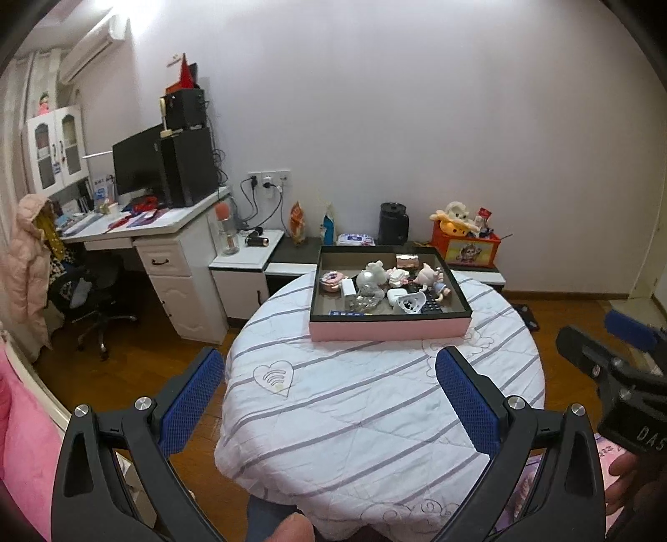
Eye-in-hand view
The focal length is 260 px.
need distance the spot at [432, 307] to the white desk at [138, 232]
About 119.3 cm.

Between the pink-sided box at [390, 328] and the striped white cloth at [367, 400], which is nearer the lens?
The striped white cloth is in front.

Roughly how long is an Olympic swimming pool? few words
50 metres long

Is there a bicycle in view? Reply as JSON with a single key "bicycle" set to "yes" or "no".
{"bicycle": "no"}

Could you work out the distance between the doll at [432, 277] and the striped white cloth at [367, 400]?
Just about 28.0 cm.

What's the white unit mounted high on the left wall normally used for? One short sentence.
It's an air conditioner, used to cool or heat the room.

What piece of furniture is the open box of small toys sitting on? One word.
Table

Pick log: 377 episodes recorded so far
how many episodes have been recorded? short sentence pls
377 episodes have been recorded so far.

In three-dimensional space, how far apart are the pink case at [407, 262] and the pink-sided box at [390, 328]?
Estimated: 20.2 cm.

